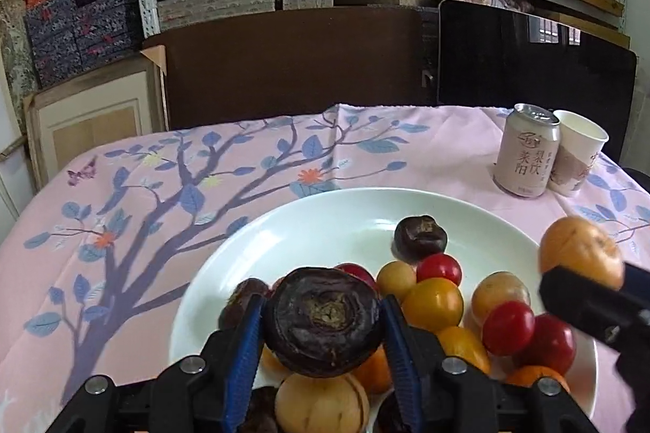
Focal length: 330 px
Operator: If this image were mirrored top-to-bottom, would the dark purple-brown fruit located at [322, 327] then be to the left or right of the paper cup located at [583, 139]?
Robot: left
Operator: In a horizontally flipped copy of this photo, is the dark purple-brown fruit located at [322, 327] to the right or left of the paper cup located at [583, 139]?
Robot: right
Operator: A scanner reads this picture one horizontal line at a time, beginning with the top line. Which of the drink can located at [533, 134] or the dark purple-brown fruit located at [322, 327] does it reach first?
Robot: the drink can
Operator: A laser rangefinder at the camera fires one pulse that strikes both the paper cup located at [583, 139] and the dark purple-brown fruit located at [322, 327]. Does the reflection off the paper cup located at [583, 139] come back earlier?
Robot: no
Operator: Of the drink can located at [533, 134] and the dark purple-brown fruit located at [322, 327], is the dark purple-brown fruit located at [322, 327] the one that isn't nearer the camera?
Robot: no
